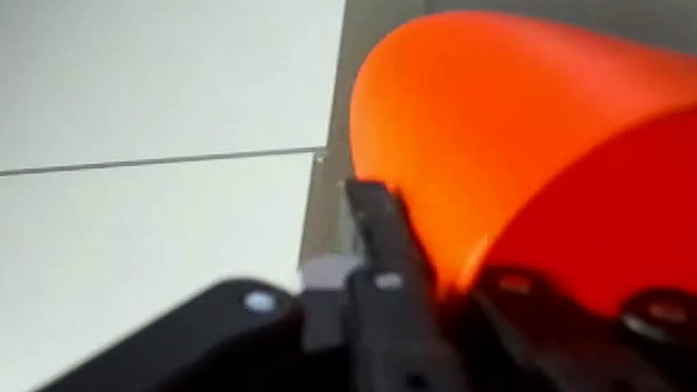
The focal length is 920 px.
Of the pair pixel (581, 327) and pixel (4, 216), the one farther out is pixel (4, 216).
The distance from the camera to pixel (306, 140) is 34.5 inches.
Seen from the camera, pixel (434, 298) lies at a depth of 5.4 inches.
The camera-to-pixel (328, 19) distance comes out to 38.3 inches.
